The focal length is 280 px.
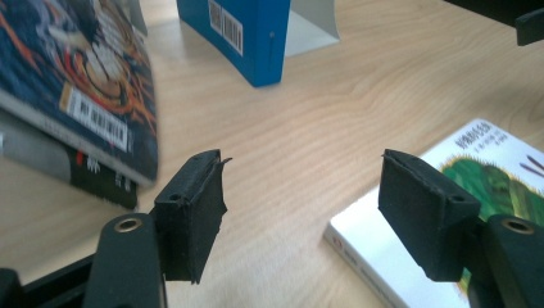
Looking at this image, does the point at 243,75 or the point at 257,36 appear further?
the point at 243,75

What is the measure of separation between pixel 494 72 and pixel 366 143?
0.731 feet

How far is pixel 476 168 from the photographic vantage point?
18.9cm

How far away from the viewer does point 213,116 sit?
0.728 feet

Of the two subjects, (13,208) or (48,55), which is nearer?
(48,55)

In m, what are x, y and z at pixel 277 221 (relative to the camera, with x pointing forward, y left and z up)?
(0.165, -0.003, -0.040)

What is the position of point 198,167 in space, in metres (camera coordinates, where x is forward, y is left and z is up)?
(0.087, 0.023, -0.004)

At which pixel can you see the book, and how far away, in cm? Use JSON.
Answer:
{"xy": [488, 173], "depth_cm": 18.6}

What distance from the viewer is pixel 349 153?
0.681 ft

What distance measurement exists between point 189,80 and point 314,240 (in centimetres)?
17.8

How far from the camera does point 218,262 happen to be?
0.478 feet

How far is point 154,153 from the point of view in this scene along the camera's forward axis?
0.183m

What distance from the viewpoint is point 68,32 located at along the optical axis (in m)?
0.155

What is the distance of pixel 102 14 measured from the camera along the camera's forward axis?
200 mm

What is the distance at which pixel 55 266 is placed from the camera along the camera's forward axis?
137 mm

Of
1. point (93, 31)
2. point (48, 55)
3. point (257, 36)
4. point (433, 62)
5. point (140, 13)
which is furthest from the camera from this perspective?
point (433, 62)

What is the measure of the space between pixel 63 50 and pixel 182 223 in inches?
5.34

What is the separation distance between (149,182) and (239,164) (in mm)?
58
